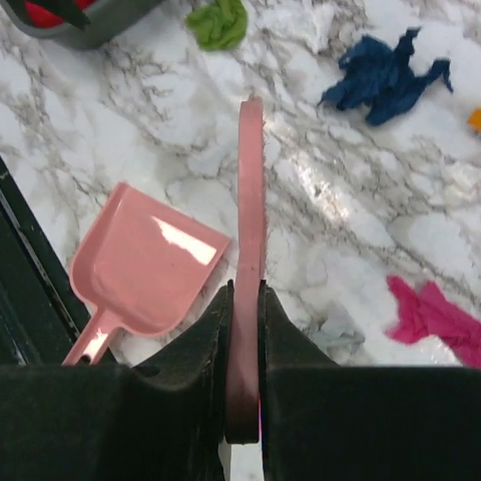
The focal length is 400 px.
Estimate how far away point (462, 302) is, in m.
0.346
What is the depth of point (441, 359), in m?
0.346
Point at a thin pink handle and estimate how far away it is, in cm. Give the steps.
Location: (94, 340)
Edge pixels: (81, 334), (106, 350)
Span in the image = √((106 − 81)² + (350 − 334)²) = 30 px
True span ≈ 2.8 cm
Distance from the camera = focal length × true span ÷ span in the image = 400 × 2.8 ÷ 30 = 37.3 cm
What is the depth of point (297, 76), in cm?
40.0
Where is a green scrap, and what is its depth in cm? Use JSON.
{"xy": [218, 24], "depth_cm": 40.9}
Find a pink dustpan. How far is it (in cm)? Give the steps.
Location: (145, 260)
Edge pixels: (74, 257), (180, 321)
Span in the image = √((180 − 74)² + (321 − 257)²) = 124 px
True span ≈ 13.1 cm
Distance from the camera = focal length × true span ÷ span in the image = 400 × 13.1 ÷ 124 = 42.3 cm
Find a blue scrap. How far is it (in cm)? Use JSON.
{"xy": [379, 80], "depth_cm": 35.5}
